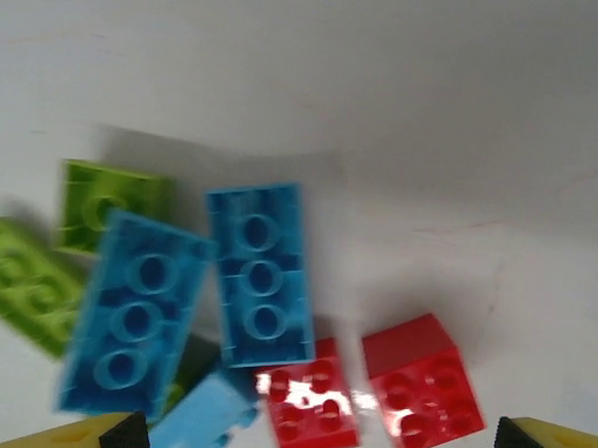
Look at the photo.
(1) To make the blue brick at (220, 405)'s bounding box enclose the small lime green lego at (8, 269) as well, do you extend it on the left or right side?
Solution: Left
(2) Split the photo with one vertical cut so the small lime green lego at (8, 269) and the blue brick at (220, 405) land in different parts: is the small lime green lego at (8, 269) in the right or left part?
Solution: Left
